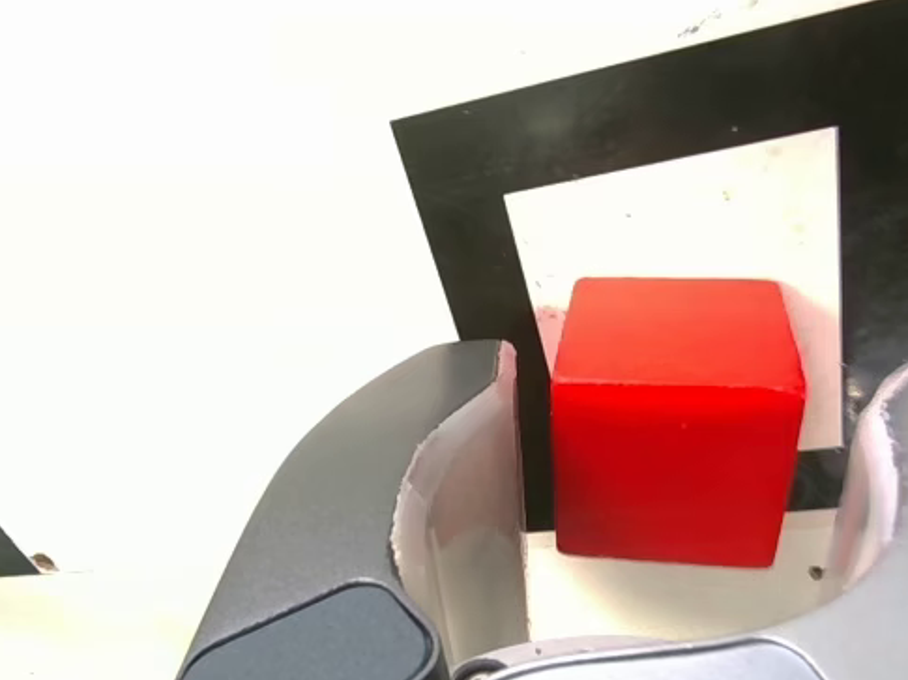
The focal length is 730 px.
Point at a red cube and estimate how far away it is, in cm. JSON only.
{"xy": [676, 386], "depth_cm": 11.6}
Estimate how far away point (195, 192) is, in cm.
15.5
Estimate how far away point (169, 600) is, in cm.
23.8
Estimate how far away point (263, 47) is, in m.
0.136
